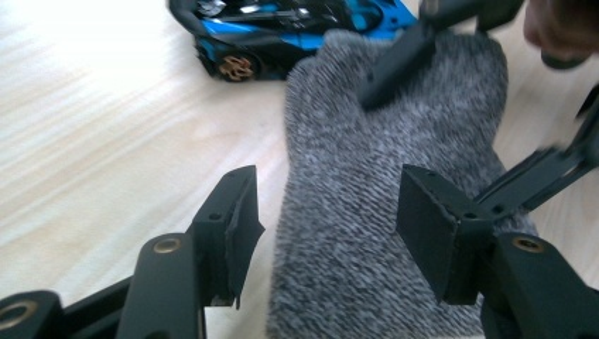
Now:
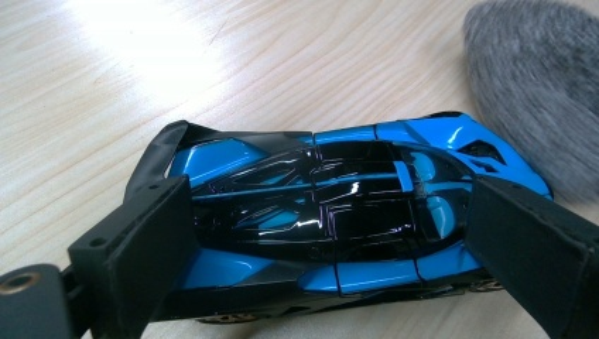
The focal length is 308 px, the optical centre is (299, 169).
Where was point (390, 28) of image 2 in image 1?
out of view
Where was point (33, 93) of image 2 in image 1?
out of view
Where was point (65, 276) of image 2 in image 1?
on the gripper
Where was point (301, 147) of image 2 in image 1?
out of view
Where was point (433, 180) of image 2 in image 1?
[358, 3]
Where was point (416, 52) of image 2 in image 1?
out of view
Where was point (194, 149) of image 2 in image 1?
out of view
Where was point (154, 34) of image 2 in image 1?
out of view
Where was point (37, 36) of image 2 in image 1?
out of view
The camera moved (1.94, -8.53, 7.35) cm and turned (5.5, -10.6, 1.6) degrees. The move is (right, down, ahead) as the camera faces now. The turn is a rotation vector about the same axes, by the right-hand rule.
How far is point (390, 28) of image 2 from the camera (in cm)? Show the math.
Match in image 1: out of view, so can't triangulate
Depth by eye ≈ 20.0 cm
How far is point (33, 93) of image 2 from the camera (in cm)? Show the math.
Match in image 1: out of view, so can't triangulate
Depth by eye ≈ 17.2 cm
